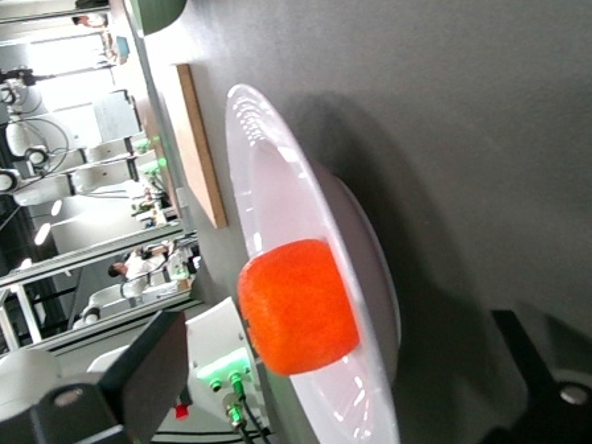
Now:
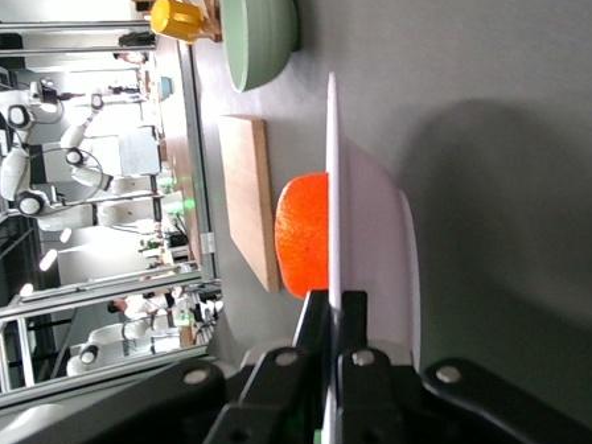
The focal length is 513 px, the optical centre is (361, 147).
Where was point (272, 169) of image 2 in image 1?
[201, 111]
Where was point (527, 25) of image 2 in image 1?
out of view
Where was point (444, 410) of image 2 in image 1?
on the gripper
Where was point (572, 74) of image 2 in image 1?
out of view
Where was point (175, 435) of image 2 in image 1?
on the gripper
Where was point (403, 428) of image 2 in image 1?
on the gripper
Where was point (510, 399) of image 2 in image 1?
on the gripper
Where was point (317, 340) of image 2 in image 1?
on the gripper
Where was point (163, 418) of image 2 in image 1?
on the gripper
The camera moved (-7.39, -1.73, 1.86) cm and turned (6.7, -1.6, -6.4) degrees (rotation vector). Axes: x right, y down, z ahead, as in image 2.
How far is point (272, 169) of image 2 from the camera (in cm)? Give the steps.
In image 1: (201, 111)
Lens distortion: small
Without the rotation = (201, 111) rotated by (-6.7, 1.6, 6.4) degrees = (219, 154)
Shift in x = 219 - 272 = -53 px
Pixels from centre = 219 - 361 = -142 px
Depth = (focal length * move right - pixels from centre * move ahead) / shift = (513 * (-7.39) - (-142) * 1.86) / (-53) = (-3791.07 - (-264.12)) / (-53) = -3526.95 / (-53) = 66.5 cm
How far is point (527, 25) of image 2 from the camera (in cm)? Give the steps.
In image 1: out of view, so can't triangulate
Estimated depth ≈ 20.8 cm
